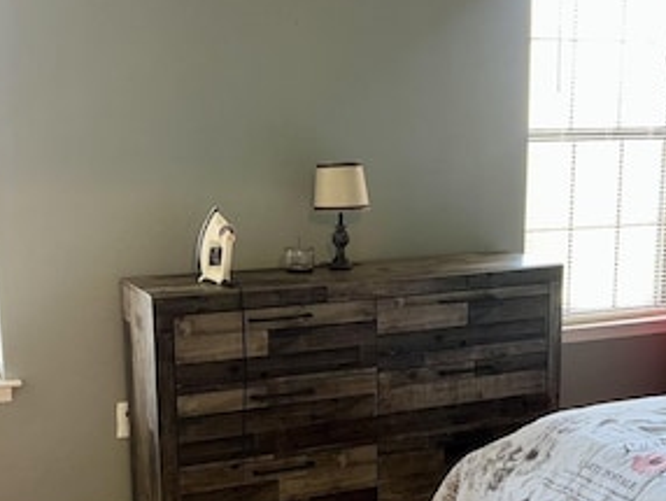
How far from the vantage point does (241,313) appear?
3.46 metres

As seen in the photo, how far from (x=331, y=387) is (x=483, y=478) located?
0.87 m

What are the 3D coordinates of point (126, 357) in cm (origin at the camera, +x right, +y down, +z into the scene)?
(-71, 37, 377)

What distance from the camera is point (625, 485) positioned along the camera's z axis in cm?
245

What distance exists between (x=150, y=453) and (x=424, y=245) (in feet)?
4.32

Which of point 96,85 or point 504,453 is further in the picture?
point 96,85

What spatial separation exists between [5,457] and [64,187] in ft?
3.05

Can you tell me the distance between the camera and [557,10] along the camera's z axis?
14.2 ft

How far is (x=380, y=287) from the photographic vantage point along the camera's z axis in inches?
144

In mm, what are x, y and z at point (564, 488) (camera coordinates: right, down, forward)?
(564, 577, 2580)

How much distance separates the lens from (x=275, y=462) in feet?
11.7

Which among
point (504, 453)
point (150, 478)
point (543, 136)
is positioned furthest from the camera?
point (543, 136)

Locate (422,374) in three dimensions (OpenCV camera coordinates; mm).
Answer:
(312, 430, 3743)

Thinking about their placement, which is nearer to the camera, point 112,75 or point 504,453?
point 504,453

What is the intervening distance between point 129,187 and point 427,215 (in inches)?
44.3

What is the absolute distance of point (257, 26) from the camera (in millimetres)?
3818

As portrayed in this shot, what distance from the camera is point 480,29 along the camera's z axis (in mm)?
4135

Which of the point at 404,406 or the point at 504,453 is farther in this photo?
the point at 404,406

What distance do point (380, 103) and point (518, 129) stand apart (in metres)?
0.60

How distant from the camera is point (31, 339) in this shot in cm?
366

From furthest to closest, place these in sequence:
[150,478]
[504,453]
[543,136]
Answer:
[543,136]
[150,478]
[504,453]

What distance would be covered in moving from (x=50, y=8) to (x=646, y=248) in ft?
8.56

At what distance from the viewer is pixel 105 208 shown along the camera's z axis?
3.70 meters
